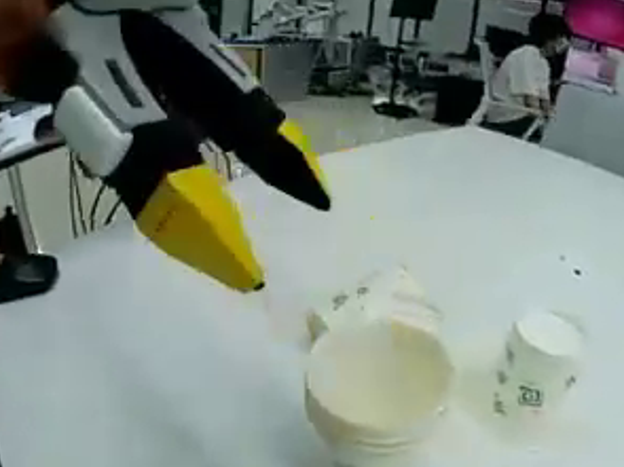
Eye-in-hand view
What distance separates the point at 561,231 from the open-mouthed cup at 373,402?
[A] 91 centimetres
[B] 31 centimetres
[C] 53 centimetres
[C]
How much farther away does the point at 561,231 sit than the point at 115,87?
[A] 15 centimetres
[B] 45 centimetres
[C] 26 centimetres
[B]
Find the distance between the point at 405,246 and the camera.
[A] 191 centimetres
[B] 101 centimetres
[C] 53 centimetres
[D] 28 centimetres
[C]
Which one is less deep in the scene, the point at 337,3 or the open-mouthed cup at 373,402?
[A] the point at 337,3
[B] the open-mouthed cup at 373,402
[B]
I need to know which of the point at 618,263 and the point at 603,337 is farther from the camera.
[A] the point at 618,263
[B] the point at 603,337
[A]
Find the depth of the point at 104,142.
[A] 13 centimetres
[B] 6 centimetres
[A]
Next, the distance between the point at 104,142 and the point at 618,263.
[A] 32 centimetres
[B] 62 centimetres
[B]
